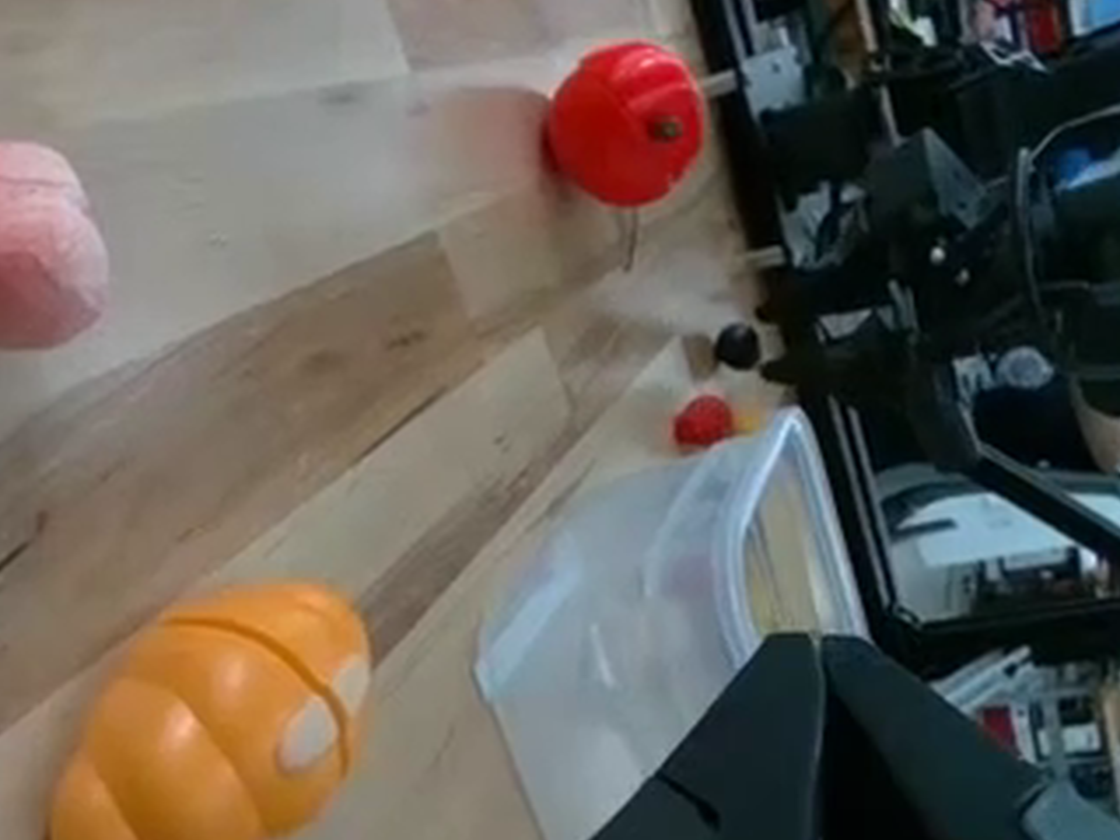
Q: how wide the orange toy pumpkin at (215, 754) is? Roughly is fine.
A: 42 mm
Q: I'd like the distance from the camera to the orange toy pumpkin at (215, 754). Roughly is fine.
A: 188 mm
